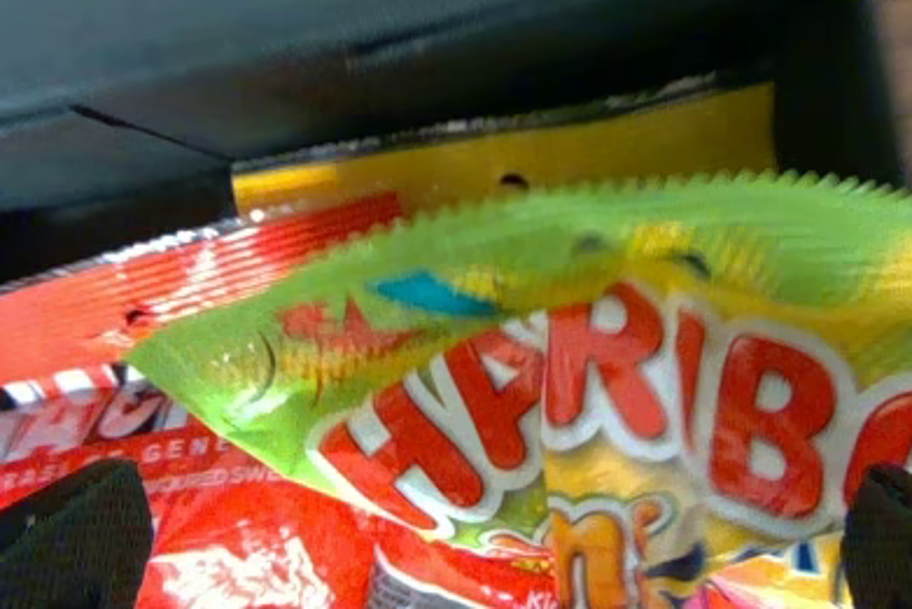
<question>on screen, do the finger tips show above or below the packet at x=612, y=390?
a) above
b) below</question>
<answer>b</answer>
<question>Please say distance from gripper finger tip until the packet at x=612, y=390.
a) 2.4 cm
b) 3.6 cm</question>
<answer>a</answer>
